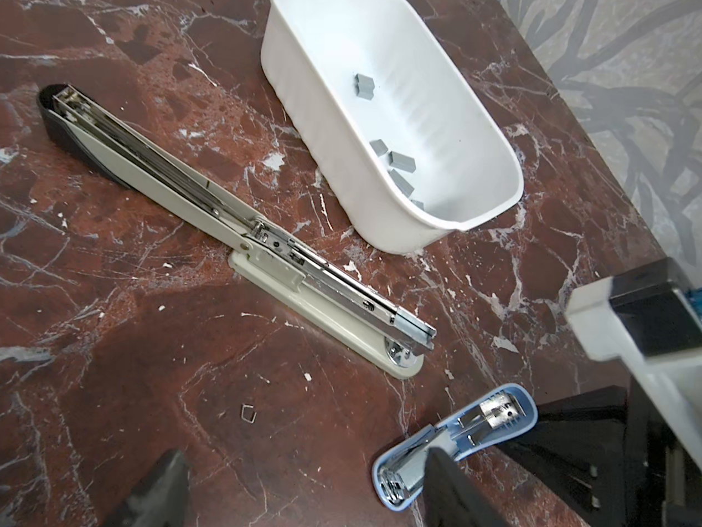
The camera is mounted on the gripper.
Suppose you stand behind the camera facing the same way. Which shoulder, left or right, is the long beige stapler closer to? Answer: Left
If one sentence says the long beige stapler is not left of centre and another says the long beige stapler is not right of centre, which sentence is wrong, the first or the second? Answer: The first
